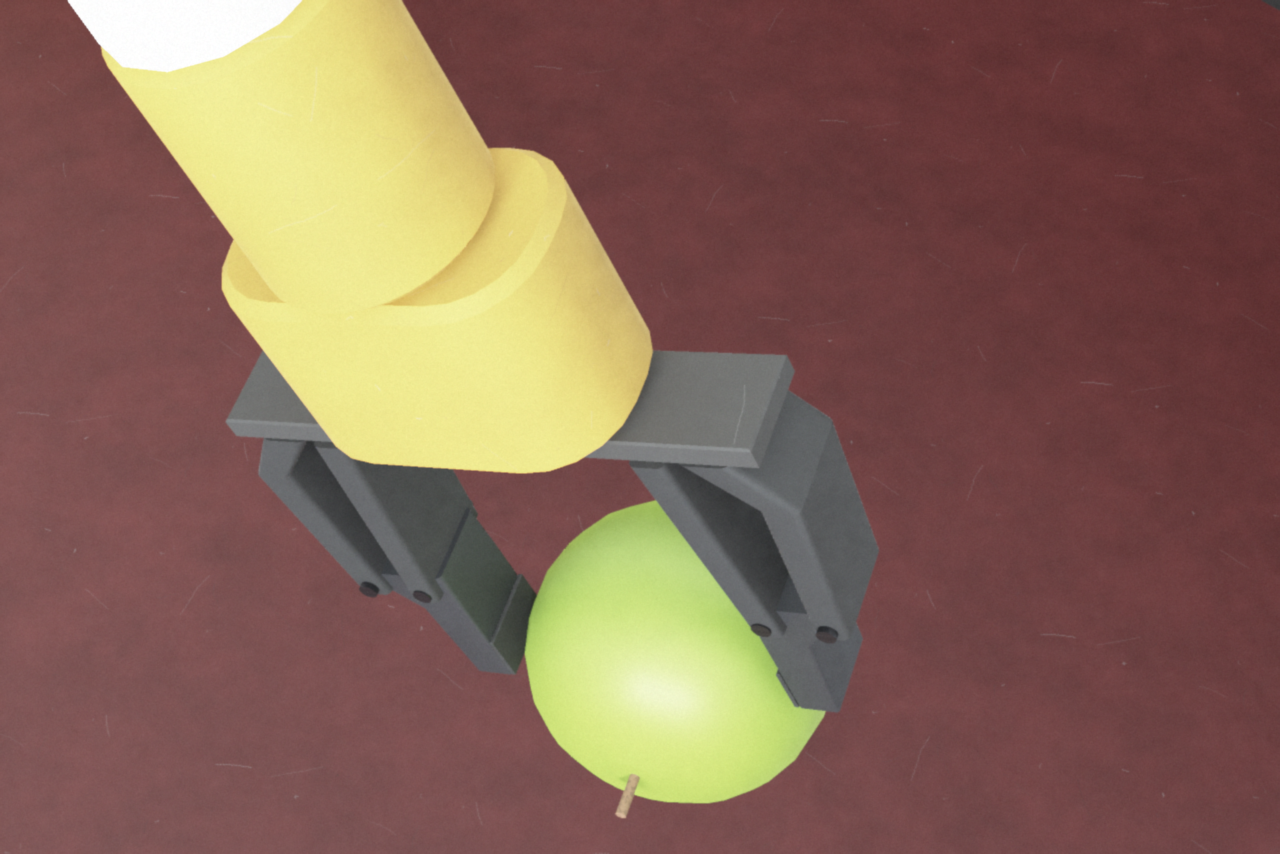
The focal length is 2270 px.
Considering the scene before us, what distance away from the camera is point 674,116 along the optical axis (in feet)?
7.07

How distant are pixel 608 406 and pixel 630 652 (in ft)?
0.30

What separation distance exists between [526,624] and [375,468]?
0.08 m

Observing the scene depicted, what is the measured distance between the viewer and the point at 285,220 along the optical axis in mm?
390

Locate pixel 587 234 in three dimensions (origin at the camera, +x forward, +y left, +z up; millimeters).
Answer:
(422, 10, 36)

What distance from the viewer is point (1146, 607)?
176.5 centimetres

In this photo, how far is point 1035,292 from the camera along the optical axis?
6.581 ft

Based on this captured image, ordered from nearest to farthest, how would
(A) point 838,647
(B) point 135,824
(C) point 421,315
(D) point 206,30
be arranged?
(D) point 206,30
(C) point 421,315
(A) point 838,647
(B) point 135,824

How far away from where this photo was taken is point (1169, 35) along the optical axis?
227.3cm

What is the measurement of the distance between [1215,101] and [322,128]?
76.52 inches

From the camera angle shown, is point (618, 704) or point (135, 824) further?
point (135, 824)

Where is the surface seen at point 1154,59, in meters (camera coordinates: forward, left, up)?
(2.244, -0.510, 0.364)

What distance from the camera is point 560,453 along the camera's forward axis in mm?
433

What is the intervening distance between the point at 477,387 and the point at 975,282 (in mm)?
1631

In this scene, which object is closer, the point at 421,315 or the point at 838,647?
the point at 421,315

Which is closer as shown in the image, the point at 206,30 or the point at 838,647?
the point at 206,30

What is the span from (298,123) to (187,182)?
1.73 meters

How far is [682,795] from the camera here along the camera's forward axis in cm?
52.7

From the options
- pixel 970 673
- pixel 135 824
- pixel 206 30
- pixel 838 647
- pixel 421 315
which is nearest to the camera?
pixel 206 30

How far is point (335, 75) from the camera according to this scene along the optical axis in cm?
37.4

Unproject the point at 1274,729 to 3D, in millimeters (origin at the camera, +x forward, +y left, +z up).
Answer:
(1689, -473, -226)

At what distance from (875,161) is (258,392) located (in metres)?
1.68

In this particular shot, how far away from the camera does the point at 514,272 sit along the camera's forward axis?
404 mm
